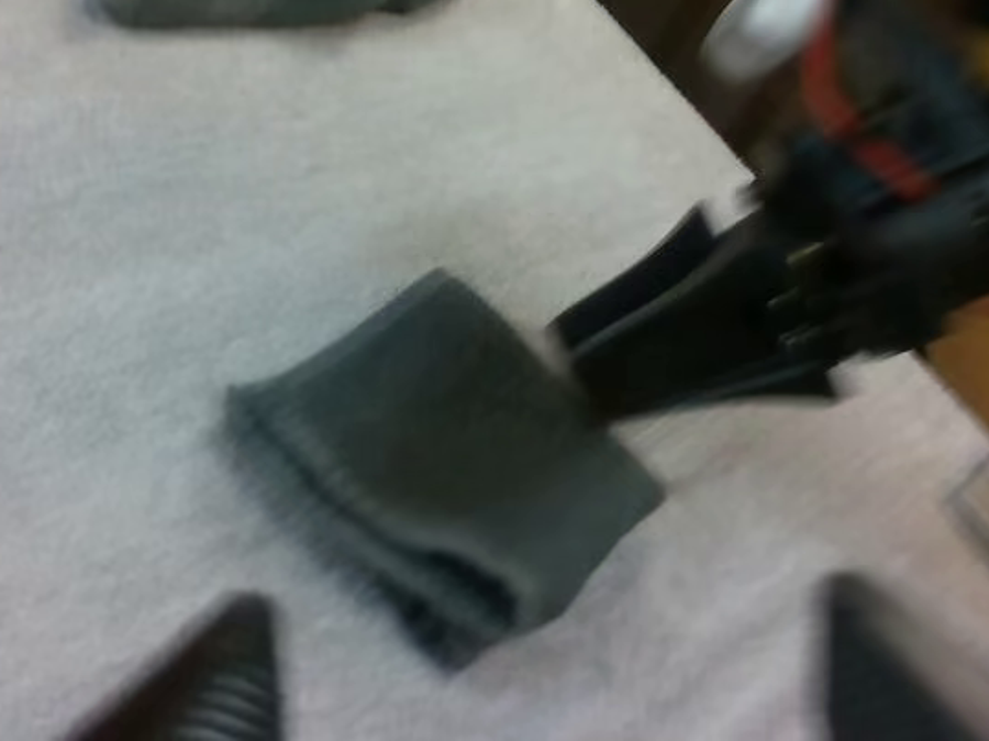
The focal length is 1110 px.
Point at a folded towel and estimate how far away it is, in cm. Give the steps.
Position in the image: (455, 468)
Opposite edges: (327, 347), (571, 601)
Size in pixels = √((571 - 327)² + (601 - 347)²) = 352 px
Physical size ≈ 13.9 cm
Depth = focal length · physical size / size in pixels = 1110 · 13.9 / 352 = 43.8 cm
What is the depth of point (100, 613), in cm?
35.5
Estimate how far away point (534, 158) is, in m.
0.601
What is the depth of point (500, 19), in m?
0.662
